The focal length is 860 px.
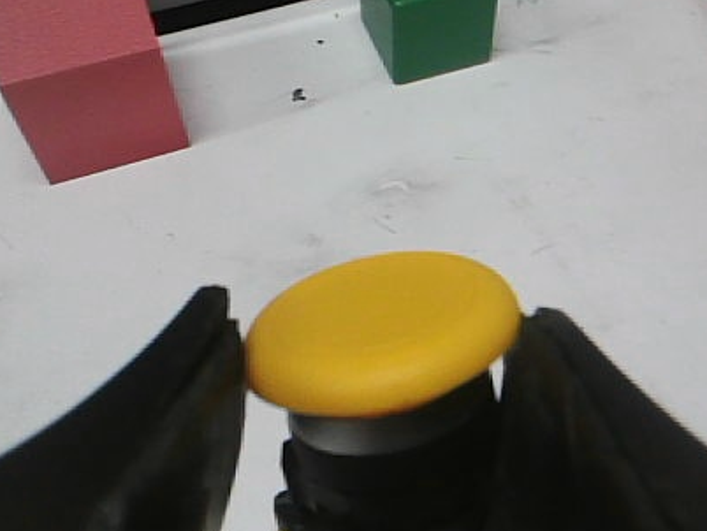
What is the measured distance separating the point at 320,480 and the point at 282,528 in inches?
0.45

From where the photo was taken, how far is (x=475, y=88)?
15.05 inches

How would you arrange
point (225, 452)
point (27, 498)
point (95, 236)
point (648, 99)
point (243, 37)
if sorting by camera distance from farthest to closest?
1. point (243, 37)
2. point (648, 99)
3. point (95, 236)
4. point (225, 452)
5. point (27, 498)

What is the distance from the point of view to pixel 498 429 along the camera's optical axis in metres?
0.117

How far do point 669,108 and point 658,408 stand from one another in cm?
31.2

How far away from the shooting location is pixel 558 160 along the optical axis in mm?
359

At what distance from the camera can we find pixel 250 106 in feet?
1.249

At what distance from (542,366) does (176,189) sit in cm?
27.3

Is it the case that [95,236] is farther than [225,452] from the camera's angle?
Yes

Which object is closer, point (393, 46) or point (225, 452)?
point (225, 452)

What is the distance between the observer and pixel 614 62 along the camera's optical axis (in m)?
0.388

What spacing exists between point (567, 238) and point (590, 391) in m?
0.254

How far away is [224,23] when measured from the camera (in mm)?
407

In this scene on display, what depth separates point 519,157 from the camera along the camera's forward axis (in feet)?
1.184

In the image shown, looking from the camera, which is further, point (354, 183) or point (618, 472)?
point (354, 183)

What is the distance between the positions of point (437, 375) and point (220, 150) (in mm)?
279

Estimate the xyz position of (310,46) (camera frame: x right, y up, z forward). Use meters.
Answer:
(-0.021, 0.103, 0.399)

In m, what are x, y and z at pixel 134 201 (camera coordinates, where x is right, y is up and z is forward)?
(-0.089, 0.026, 0.356)

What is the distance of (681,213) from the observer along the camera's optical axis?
34.3 centimetres

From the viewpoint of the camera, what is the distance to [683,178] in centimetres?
35.2

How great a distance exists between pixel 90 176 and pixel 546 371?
0.295m

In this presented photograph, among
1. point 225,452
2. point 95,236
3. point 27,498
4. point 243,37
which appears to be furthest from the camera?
point 243,37

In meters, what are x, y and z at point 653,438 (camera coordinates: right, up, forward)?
(0.029, -0.017, 0.085)
